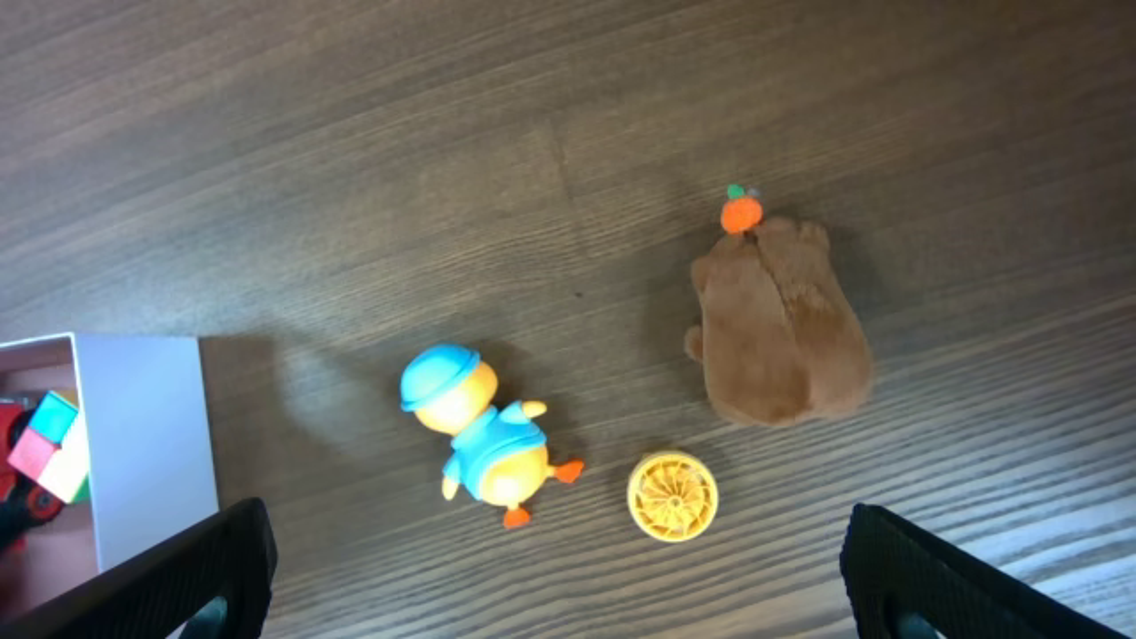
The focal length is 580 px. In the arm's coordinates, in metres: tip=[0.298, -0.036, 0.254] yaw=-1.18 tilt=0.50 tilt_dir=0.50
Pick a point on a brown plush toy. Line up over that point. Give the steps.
Brown plush toy: pixel (778, 345)
Spot straight below the gripper: (590, 405)
Gap right in the image ≈ 0.090 m
Gap up in the image ≈ 0.035 m
Image right, in the arm's axes = (cos(yaw), sin(yaw)) = (cos(-1.18), sin(-1.18)) = (0.381, -0.925)
Image up, in the arm's axes = (-sin(yaw), cos(yaw)) = (0.925, 0.381)
Move = gap right × image right + gap up × image up = 0.090 × (0.381, -0.925) + 0.035 × (0.925, 0.381) = (0.067, -0.070) m
New position = tip + move = (0.298, -0.036) + (0.067, -0.070) = (0.365, -0.106) m
Distance to move = √(0.067² + (-0.070)²) = 0.097 m
Already lined up (within 0.02 m)? 0.097 ≥ 0.02, so no
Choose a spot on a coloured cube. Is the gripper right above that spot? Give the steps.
Coloured cube: pixel (32, 451)
Spot straight below the gripper: (590, 405)
Gap right in the image ≈ -0.328 m
Gap up in the image ≈ -0.029 m
Image right, in the arm's axes = (cos(yaw), sin(yaw)) = (cos(-1.18), sin(-1.18)) = (0.381, -0.925)
Image up, in the arm's axes = (-sin(yaw), cos(yaw)) = (0.925, 0.381)
Move = gap right × image right + gap up × image up = -0.328 × (0.381, -0.925) + (-0.029) × (0.925, 0.381) = (-0.152, 0.292) m
New position = tip + move = (0.298, -0.036) + (-0.152, 0.292) = (0.146, 0.256) m
Distance to move = √((-0.152)² + 0.292²) = 0.329 m
Lined up (within 0.02 m)? 0.329 ≥ 0.02, so no
